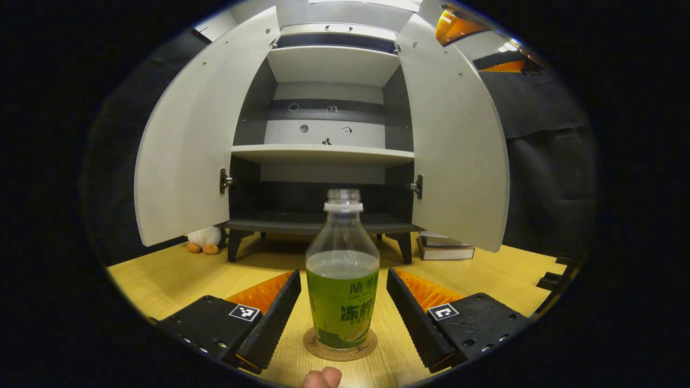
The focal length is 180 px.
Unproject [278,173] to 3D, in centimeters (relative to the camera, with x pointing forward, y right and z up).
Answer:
(57.8, -24.7, 9.6)

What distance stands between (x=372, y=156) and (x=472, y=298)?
0.375m

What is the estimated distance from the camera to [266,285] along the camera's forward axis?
0.106 metres

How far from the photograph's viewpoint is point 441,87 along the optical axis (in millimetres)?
245

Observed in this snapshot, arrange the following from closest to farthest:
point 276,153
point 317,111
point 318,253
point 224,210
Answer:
1. point 318,253
2. point 224,210
3. point 276,153
4. point 317,111

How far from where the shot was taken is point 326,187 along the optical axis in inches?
24.23

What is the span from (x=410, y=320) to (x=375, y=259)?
0.202 ft

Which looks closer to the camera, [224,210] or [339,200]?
[339,200]

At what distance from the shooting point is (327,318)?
11.4 cm

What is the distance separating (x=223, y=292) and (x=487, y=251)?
29.86 inches

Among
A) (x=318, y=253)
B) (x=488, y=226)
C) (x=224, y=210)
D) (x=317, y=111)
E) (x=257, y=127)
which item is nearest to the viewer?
(x=318, y=253)

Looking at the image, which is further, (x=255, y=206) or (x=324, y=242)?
(x=255, y=206)

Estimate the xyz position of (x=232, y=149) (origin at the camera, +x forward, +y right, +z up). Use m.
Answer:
(0.319, -0.265, 0.125)

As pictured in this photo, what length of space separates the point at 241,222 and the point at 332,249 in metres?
0.326

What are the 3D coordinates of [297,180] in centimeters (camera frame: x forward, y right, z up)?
(59.5, -18.1, 6.8)

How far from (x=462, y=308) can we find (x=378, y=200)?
1.923 feet

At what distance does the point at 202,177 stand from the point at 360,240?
0.964 feet

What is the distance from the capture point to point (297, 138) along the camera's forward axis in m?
0.597

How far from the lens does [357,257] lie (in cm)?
11.8

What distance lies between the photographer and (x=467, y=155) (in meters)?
0.222

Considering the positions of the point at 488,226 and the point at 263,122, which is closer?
the point at 488,226

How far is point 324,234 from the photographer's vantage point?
0.128 meters

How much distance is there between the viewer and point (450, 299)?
8.1 cm
